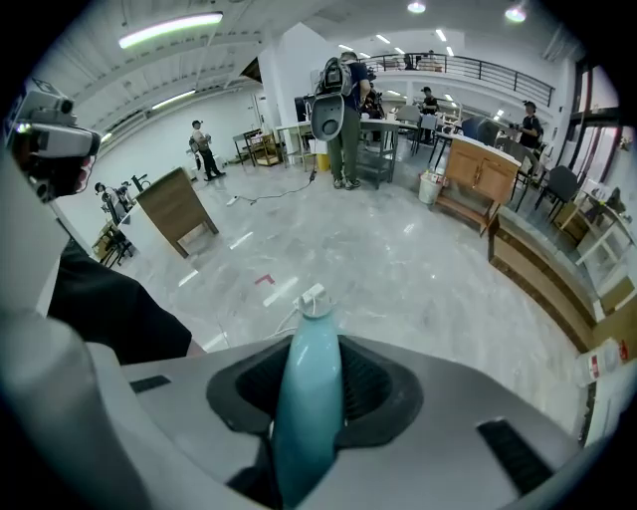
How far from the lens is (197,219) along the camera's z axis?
117.3 cm

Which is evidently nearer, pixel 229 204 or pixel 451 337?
pixel 451 337

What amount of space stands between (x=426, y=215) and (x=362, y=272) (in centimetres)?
95.9

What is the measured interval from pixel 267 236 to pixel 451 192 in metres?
1.902

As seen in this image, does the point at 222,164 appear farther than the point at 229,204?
Yes

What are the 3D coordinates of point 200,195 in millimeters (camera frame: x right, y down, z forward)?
(-2510, -1426, 2574)

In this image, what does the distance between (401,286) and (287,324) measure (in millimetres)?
682

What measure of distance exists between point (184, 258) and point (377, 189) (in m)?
2.250

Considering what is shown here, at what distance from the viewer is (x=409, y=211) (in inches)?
50.14

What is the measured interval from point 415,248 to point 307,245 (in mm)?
805

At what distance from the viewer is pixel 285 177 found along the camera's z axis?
223.3cm

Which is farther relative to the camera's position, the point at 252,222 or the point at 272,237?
the point at 252,222

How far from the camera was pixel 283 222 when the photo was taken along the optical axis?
4.499 feet

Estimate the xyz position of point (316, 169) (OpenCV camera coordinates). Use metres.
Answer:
(-0.039, -1.556, 2.290)

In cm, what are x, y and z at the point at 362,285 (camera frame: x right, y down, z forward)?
(26.0, 13.4, 85.5)

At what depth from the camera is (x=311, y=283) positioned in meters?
0.908

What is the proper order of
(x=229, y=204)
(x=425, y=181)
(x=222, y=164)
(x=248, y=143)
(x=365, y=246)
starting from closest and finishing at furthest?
1. (x=365, y=246)
2. (x=425, y=181)
3. (x=229, y=204)
4. (x=248, y=143)
5. (x=222, y=164)

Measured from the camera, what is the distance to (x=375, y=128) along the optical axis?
45.90 inches

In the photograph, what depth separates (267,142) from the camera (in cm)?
273.8

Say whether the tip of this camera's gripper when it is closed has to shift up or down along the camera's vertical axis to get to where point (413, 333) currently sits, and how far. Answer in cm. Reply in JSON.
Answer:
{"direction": "down", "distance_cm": 29.9}

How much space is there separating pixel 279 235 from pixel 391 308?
3.304ft

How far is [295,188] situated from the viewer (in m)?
1.867

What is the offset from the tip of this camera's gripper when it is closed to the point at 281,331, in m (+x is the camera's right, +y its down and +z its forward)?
(-0.186, 0.304, 0.626)

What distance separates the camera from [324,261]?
39.58 inches

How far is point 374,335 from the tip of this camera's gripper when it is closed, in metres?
0.696

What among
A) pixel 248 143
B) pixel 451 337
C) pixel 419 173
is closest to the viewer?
pixel 451 337

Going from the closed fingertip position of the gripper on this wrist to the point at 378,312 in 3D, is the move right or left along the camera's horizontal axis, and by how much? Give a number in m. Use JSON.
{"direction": "right", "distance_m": 0.324}
